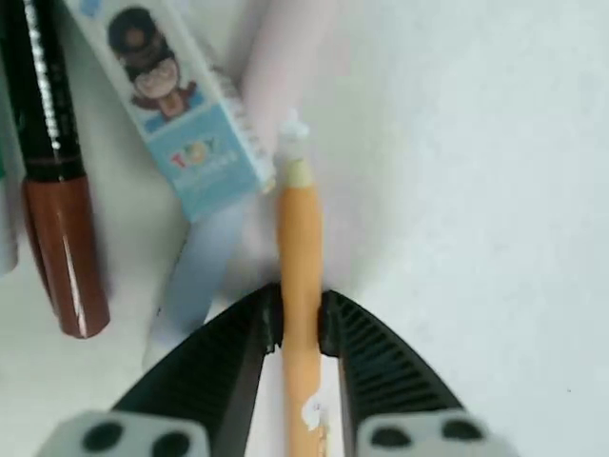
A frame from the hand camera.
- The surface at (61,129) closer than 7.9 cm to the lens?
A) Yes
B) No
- B) No
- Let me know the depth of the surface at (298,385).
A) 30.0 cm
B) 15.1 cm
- B) 15.1 cm
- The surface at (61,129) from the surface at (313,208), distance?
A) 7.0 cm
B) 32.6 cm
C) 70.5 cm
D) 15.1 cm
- A) 7.0 cm
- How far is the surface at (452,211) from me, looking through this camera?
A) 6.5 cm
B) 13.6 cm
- B) 13.6 cm
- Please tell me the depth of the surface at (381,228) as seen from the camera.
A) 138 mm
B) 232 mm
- A) 138 mm
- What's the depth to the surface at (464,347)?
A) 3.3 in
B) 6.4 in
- B) 6.4 in
